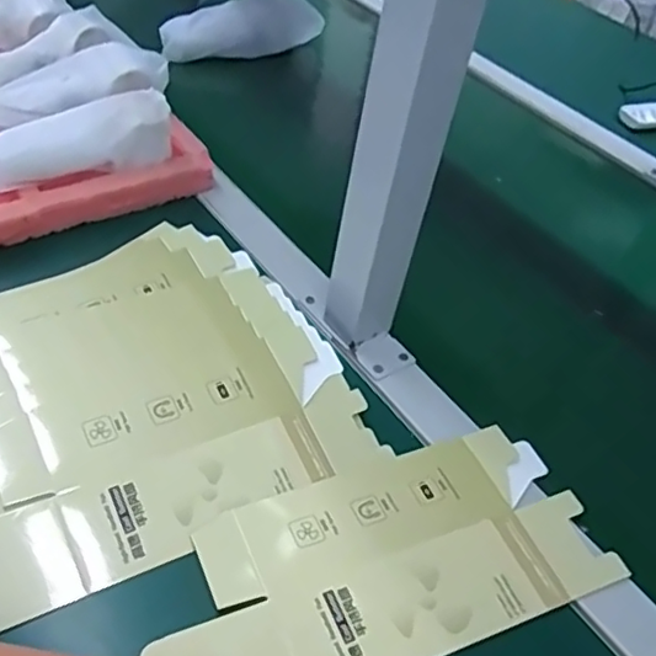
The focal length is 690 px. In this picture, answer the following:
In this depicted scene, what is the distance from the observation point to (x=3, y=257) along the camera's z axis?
550 millimetres

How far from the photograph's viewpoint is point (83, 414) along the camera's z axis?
414 millimetres

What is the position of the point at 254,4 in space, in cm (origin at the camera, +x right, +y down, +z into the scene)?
(-9.1, -39.0, 85.1)

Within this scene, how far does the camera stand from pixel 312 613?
37.0cm

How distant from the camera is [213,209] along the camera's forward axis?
0.65 m

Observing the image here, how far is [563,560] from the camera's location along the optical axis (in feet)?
1.38

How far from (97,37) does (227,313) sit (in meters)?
0.36

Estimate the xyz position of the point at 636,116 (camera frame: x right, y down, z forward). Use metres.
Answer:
(0.358, -0.246, 0.861)

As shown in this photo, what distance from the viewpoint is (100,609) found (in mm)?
353

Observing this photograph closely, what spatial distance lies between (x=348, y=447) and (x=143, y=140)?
32.9 centimetres

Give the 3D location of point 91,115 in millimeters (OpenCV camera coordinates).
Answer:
(-200, -179, 576)

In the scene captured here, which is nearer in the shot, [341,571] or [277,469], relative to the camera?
[341,571]

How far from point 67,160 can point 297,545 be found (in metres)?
0.37

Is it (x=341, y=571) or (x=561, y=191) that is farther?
(x=561, y=191)

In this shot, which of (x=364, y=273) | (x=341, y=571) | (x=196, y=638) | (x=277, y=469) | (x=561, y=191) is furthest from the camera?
(x=561, y=191)

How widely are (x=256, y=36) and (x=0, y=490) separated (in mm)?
670

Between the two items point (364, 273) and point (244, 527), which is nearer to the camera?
point (244, 527)

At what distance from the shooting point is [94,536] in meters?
0.38

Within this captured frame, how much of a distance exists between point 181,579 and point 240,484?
68 mm

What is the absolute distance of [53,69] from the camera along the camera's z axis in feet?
2.10

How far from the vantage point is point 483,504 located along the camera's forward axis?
0.43 metres

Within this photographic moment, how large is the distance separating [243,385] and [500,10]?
2.737 feet

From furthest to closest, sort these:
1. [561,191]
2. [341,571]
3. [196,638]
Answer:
[561,191] → [341,571] → [196,638]
